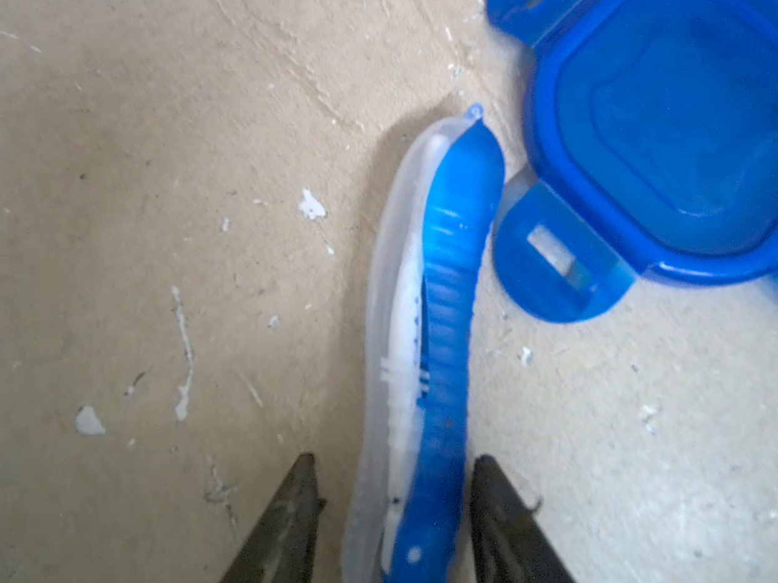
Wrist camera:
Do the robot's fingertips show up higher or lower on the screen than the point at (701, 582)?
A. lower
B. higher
B

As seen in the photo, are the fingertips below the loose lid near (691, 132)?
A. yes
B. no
A

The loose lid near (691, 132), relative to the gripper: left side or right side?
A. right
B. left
A

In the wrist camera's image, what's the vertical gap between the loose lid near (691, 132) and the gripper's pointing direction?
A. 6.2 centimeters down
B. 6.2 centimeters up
B

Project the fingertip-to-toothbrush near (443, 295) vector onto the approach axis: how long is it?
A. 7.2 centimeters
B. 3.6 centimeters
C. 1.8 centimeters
C

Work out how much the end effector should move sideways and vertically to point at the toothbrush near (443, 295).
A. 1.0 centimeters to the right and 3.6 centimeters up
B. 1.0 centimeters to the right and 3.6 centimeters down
A

